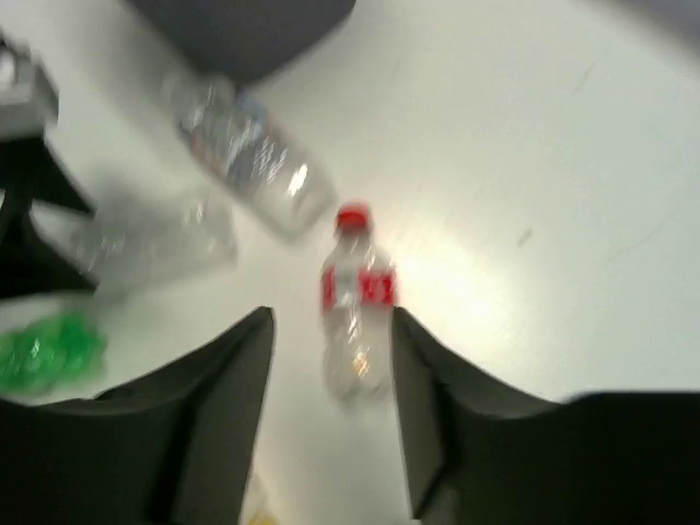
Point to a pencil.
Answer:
There isn't a pencil in this view.
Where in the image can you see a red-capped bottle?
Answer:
(356, 301)
